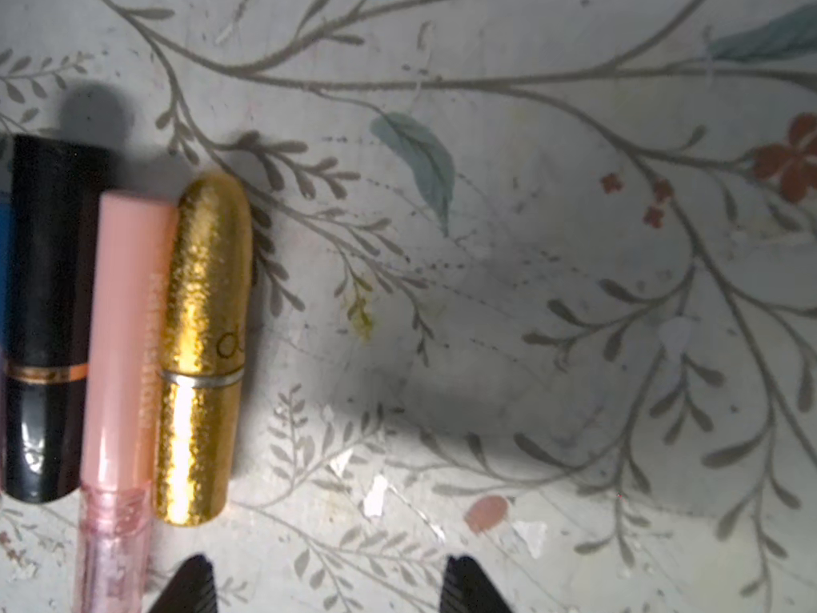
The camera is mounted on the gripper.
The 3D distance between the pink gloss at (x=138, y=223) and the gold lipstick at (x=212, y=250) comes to 18 mm.
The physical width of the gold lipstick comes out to 18 mm.
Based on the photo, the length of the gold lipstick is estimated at 73 mm.
